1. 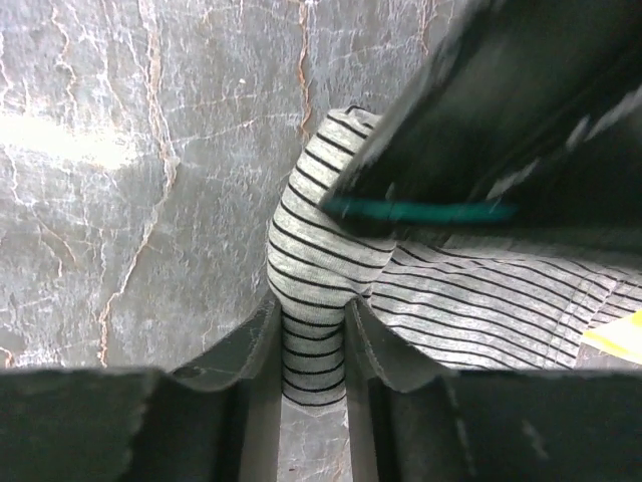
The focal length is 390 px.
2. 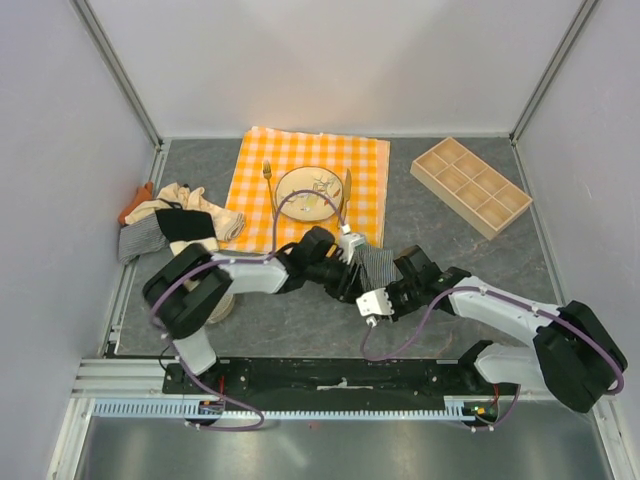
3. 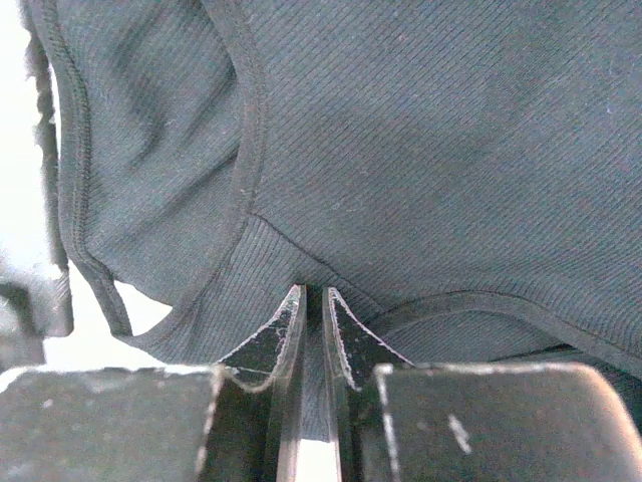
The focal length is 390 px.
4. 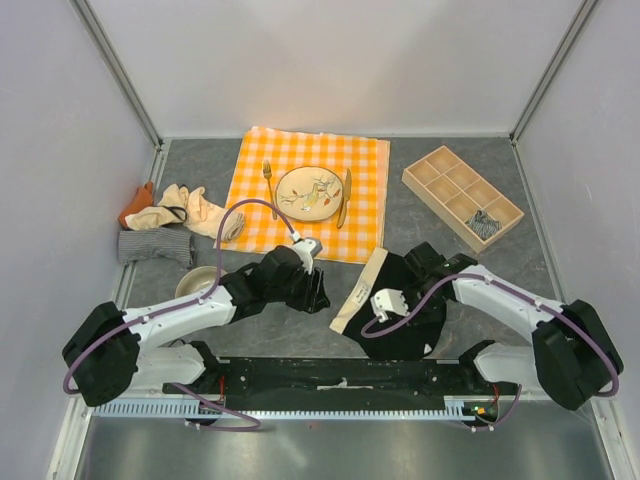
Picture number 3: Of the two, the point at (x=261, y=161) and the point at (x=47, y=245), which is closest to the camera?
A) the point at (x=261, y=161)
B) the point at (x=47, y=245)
A) the point at (x=261, y=161)
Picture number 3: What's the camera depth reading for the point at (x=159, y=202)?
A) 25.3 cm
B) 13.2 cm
B) 13.2 cm
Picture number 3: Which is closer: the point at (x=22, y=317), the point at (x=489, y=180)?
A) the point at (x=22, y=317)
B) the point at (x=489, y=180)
B) the point at (x=489, y=180)
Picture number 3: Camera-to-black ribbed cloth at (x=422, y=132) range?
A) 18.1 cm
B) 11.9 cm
B) 11.9 cm
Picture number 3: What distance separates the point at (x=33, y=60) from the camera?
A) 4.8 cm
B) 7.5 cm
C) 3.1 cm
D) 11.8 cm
D) 11.8 cm
